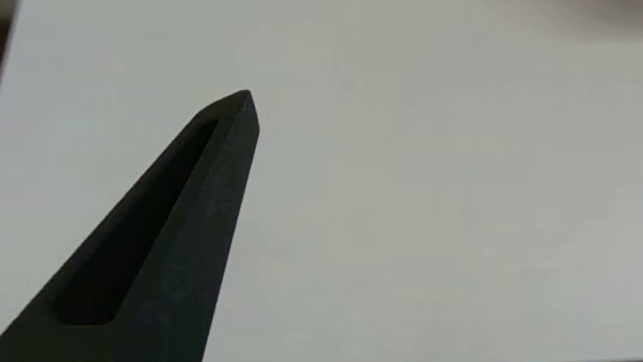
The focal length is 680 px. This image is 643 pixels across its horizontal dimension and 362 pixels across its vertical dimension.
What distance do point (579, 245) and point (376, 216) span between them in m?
0.106

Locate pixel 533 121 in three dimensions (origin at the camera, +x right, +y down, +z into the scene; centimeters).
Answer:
(11.6, -3.2, 35.6)

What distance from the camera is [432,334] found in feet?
1.092

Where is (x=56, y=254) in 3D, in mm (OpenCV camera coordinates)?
(-130, 36, 381)

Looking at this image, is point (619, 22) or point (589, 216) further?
point (619, 22)

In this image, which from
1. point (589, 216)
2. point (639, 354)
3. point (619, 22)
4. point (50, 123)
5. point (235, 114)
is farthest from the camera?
point (50, 123)

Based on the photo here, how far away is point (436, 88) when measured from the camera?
37.2 centimetres

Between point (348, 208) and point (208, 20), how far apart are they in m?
0.143

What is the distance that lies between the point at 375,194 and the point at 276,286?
0.222 feet

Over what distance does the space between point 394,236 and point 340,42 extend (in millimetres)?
119

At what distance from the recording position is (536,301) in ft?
1.074

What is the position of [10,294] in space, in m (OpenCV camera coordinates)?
(-0.150, 0.055, 0.379)

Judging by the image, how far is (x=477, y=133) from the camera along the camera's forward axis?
0.360 meters

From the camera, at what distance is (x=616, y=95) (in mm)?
352

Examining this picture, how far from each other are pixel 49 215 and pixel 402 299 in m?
0.189

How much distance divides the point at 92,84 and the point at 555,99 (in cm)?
25.9

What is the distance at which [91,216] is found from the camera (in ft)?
1.263

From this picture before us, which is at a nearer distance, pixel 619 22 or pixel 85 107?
pixel 619 22

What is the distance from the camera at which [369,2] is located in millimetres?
397

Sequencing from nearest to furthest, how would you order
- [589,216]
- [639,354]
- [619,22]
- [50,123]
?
[639,354]
[589,216]
[619,22]
[50,123]

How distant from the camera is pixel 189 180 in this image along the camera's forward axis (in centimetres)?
10.2

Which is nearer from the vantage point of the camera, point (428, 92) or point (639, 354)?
point (639, 354)

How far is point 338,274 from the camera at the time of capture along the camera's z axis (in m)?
0.351
